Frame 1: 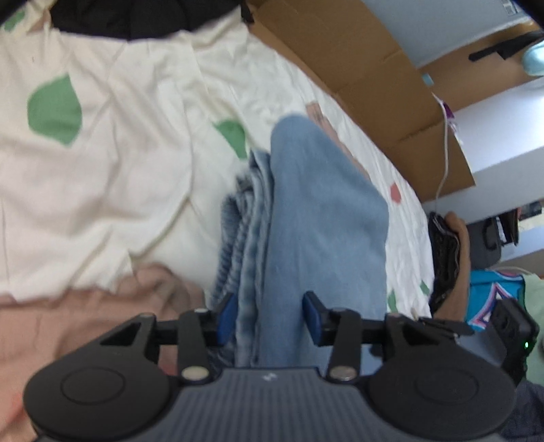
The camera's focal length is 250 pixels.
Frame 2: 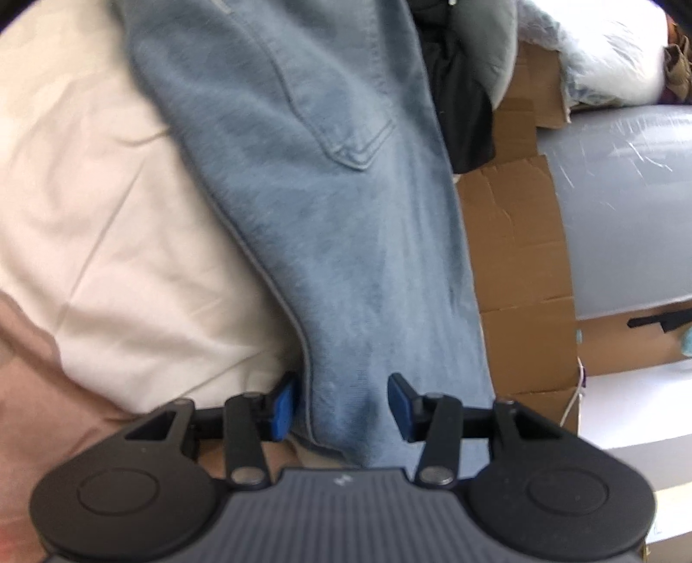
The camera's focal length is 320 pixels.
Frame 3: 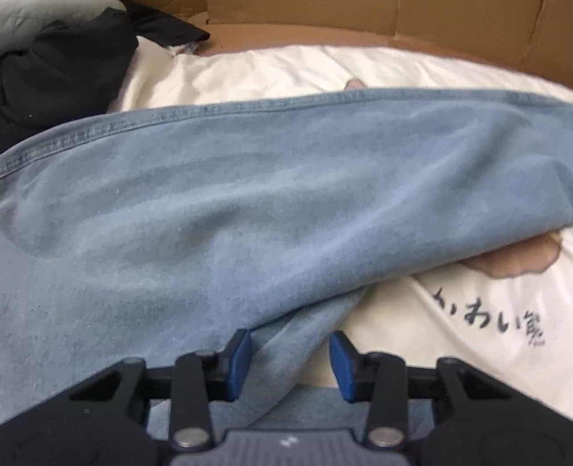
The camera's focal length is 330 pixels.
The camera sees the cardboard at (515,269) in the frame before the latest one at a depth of 622 millimeters.
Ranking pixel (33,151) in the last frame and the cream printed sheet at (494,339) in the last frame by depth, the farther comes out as pixel (33,151) in the last frame.
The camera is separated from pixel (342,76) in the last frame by 302 millimeters.
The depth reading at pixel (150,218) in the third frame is 184 millimeters.
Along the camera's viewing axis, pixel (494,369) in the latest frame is 134 millimeters out.
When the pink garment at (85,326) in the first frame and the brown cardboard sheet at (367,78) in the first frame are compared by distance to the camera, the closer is the pink garment.
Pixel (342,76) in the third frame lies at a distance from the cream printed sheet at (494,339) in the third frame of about 270 millimeters.
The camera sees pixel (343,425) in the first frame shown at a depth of 40 millimeters.
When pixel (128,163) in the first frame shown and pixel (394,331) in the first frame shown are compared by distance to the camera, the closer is pixel (394,331) in the first frame shown.
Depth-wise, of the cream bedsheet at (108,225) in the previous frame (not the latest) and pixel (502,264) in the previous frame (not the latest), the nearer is the cream bedsheet at (108,225) in the previous frame (not the latest).
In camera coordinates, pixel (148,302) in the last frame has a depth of 162 millimeters.
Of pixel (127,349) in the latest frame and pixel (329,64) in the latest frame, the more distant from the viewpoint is pixel (329,64) in the latest frame.
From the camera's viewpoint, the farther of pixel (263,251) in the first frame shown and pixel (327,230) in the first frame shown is pixel (327,230) in the first frame shown.
